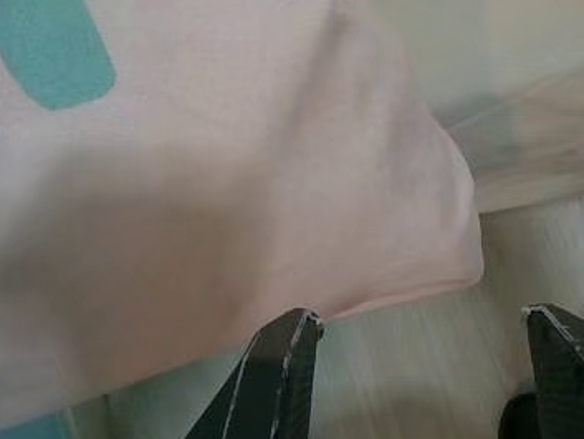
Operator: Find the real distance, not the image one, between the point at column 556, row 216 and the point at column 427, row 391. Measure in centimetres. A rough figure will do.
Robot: 21
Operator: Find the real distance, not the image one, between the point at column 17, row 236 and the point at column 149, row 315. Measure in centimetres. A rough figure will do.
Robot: 4
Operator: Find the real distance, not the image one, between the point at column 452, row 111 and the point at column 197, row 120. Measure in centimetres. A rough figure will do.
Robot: 11
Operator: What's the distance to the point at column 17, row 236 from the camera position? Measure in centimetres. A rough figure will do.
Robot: 17
